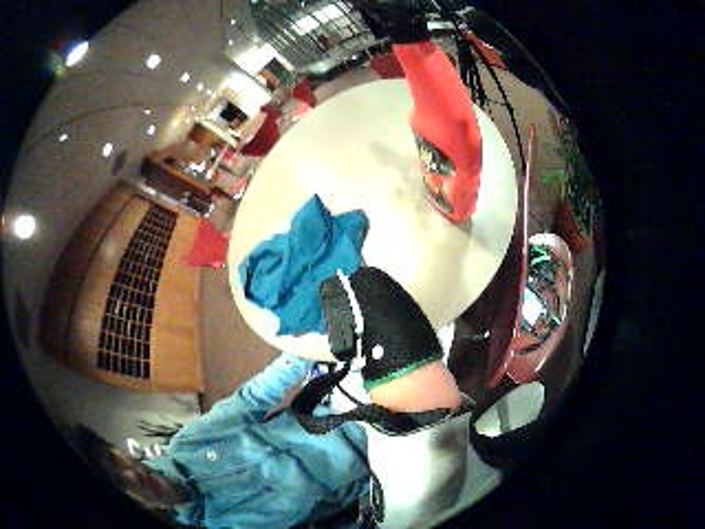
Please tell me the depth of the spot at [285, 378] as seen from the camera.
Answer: Depth: 14.6 inches.
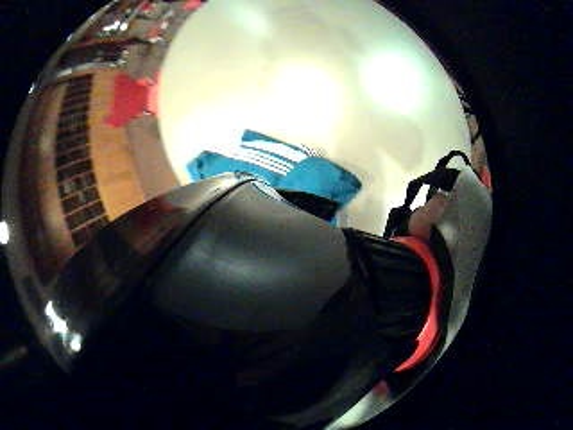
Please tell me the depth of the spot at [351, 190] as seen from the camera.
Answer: Depth: 7.1 inches.
